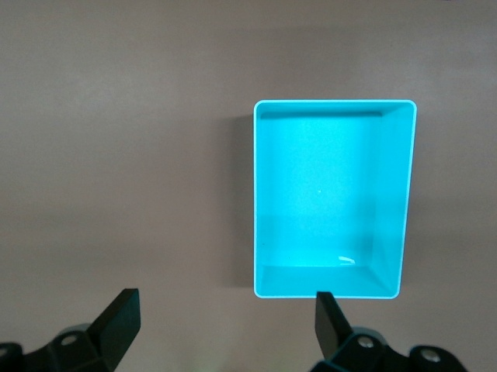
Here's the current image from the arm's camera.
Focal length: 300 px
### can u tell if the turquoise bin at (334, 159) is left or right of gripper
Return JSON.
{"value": "right"}

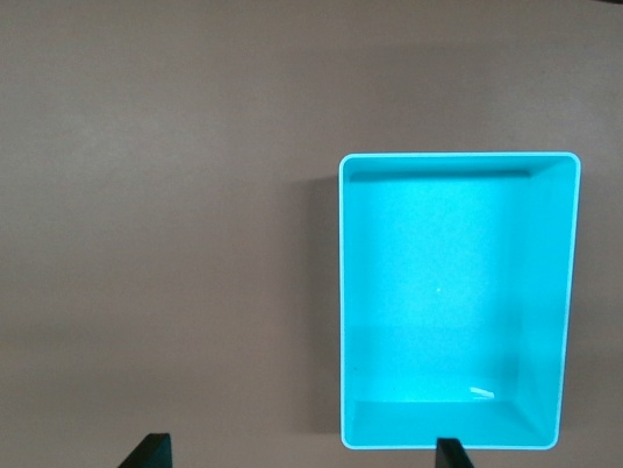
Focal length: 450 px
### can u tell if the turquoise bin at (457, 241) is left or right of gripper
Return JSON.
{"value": "right"}

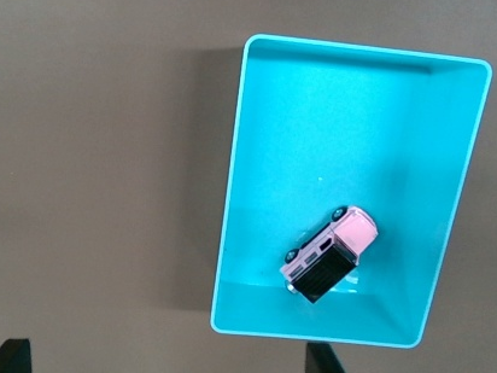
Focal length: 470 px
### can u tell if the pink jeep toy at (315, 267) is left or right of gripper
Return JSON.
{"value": "right"}

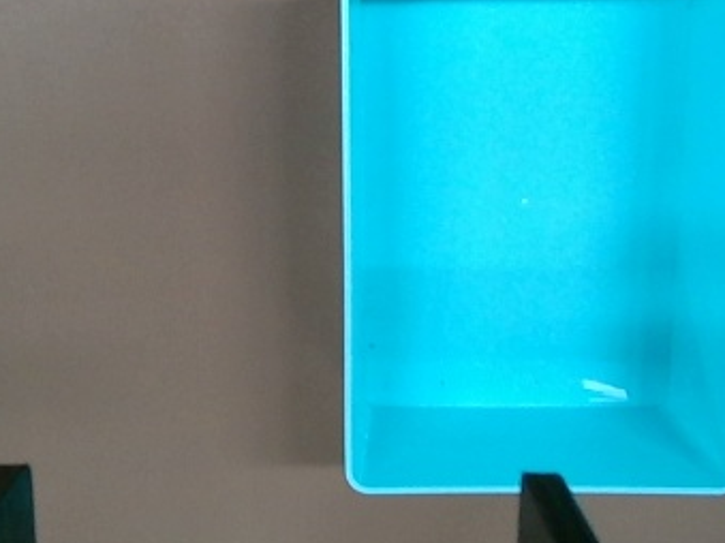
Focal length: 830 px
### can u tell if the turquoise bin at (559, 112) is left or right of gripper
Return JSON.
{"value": "right"}

